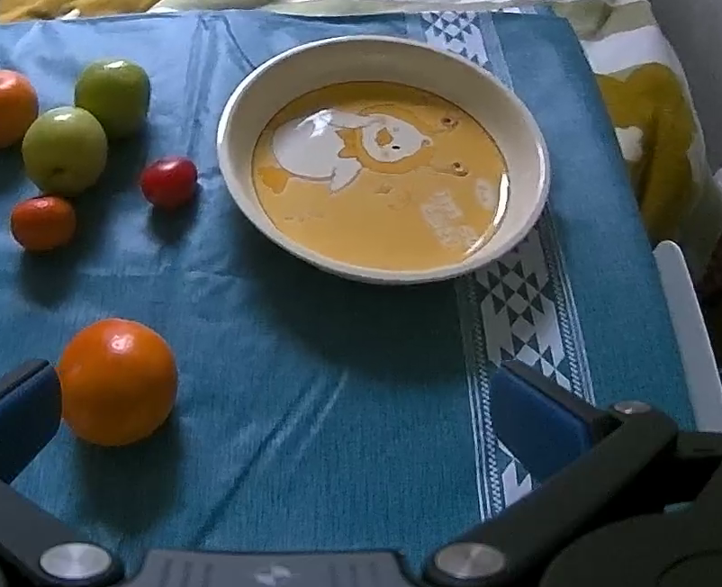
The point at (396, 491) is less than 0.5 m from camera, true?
yes
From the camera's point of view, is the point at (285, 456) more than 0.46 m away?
no
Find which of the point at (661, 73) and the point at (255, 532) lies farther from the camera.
the point at (661, 73)
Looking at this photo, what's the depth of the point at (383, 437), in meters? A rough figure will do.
0.33 m
